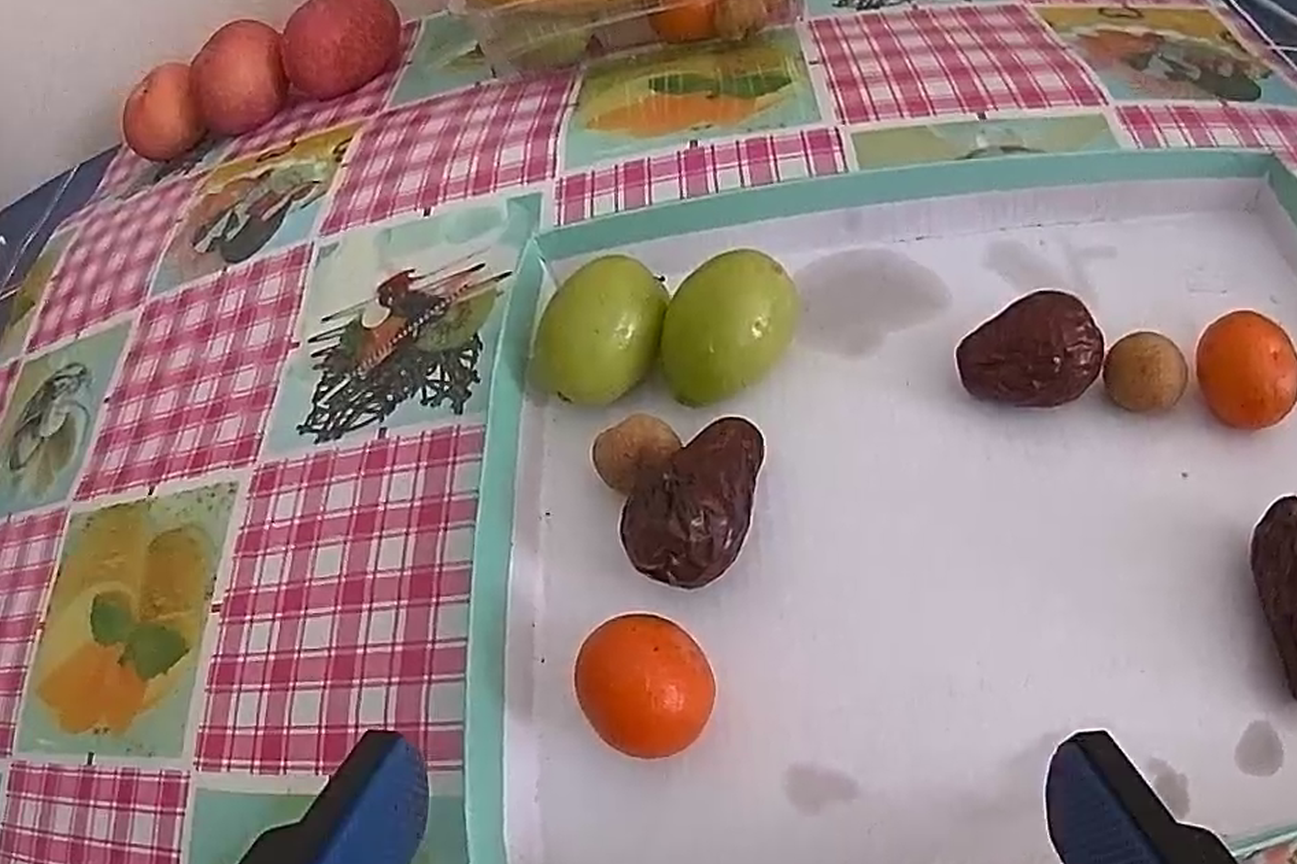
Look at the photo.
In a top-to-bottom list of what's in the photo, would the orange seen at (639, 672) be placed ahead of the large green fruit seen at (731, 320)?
No
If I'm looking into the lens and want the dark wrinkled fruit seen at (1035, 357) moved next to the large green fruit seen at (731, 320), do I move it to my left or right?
Right
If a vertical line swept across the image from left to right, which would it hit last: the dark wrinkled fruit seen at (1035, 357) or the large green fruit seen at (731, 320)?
The dark wrinkled fruit
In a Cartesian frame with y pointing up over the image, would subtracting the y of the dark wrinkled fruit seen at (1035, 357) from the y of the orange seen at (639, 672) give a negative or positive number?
Negative
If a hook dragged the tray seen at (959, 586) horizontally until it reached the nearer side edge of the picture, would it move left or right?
Right
